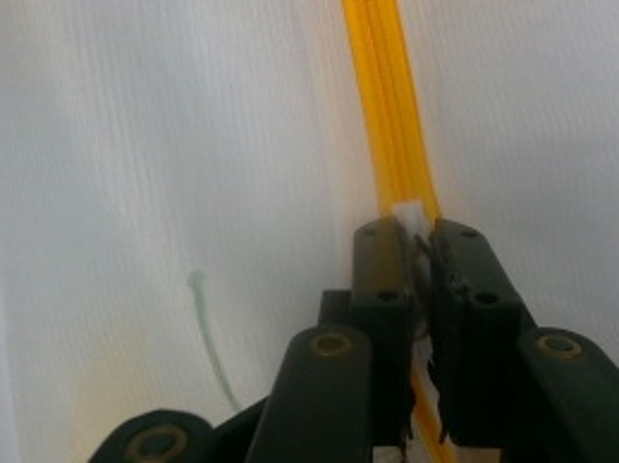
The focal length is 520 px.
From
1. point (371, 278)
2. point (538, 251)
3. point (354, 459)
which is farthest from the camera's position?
point (538, 251)

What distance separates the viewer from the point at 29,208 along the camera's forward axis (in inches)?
4.26

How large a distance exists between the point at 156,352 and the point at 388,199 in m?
0.058

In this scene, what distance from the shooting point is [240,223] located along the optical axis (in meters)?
0.108

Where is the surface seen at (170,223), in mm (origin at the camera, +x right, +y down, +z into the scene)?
(-32, -2, 125)

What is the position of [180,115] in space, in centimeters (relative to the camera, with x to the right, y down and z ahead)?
(-2.9, -2.7, 12.4)

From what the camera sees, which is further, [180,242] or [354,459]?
[180,242]

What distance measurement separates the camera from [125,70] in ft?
0.407

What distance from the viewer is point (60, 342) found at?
0.111 m

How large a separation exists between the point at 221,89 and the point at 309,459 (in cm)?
8.0

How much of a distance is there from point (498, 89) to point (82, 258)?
100 millimetres

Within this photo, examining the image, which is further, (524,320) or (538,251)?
(538,251)

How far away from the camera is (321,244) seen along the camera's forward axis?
0.110m

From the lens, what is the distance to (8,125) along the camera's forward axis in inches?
4.20

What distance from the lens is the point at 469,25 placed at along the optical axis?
12.1 cm

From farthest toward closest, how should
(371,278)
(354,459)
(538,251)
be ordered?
(538,251) > (371,278) > (354,459)

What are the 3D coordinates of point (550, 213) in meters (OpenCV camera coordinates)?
(0.058, -0.004, 0.119)

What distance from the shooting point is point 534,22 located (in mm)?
118

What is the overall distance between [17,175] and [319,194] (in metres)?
0.059

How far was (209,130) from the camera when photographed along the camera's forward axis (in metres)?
0.108

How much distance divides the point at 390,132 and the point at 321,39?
23mm

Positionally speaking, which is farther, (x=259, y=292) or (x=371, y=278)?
(x=259, y=292)

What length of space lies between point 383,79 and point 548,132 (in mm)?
46
